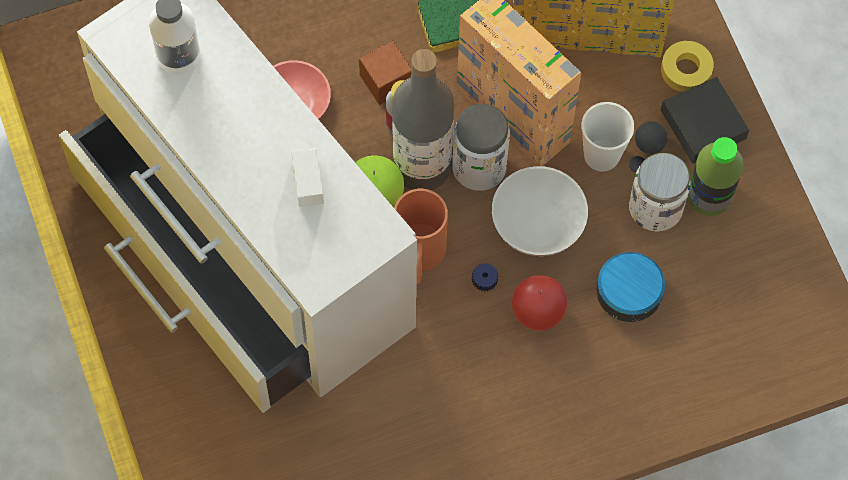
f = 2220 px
Prompt: If you stretched a string from the bottle located at (715, 177) straight to point (191, 282), how long would it be?
Response: ~0.66 meters

Prompt: Can you estimate how far the bowl located at (539, 211) is from the can located at (630, 286)?
Response: ~0.16 meters

Prompt: Let me know whether the bottle located at (715, 177) is farther from the camera than 1 meter.
Response: yes

